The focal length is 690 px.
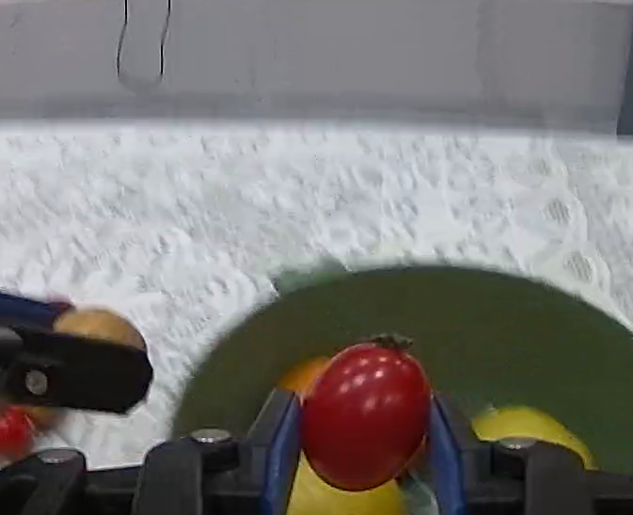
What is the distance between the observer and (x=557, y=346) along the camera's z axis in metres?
0.308

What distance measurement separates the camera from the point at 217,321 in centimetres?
42.6

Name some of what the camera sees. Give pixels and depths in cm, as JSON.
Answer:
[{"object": "bowl", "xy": [471, 315], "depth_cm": 32.7}, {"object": "low TV bench", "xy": [236, 24], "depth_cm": 162.4}, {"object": "red tomato", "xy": [368, 414], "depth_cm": 13.7}]

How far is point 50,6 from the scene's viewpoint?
1.636 meters

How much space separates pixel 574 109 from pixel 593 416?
1.494m

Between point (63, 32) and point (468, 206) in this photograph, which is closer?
point (468, 206)

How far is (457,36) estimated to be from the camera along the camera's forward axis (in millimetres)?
1578

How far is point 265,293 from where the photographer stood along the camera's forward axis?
448mm

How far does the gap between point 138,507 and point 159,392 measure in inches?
12.19

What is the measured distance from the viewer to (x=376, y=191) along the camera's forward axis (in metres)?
0.545

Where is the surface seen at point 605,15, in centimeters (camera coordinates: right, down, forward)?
(67.1, -56.7, 148.7)

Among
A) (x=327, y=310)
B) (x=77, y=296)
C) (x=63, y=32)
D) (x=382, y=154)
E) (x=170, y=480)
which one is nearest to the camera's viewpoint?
(x=170, y=480)

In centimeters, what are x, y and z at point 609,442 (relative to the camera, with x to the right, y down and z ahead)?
(12.7, 8.1, 28.3)

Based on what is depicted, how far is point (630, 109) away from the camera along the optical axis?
58.29 inches

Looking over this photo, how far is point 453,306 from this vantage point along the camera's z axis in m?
0.328

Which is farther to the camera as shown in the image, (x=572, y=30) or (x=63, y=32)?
(x=63, y=32)

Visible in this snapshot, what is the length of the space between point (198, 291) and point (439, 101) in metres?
1.338

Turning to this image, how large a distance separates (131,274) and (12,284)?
88mm
